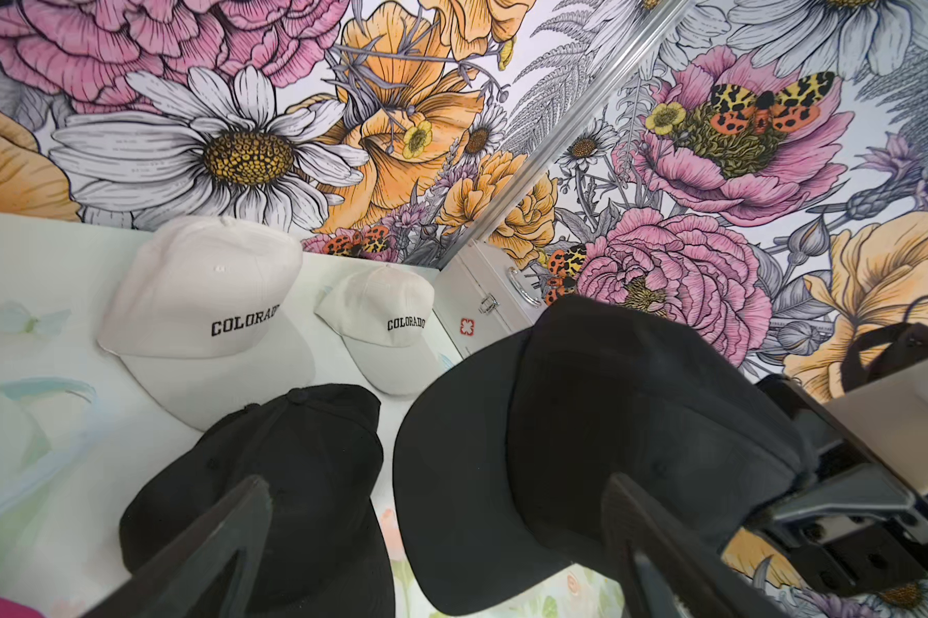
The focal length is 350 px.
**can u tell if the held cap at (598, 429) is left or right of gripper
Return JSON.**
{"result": "right"}

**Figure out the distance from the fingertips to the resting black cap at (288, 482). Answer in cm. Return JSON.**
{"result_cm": 20.1}

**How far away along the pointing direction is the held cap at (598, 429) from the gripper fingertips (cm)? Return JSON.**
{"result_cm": 7.4}

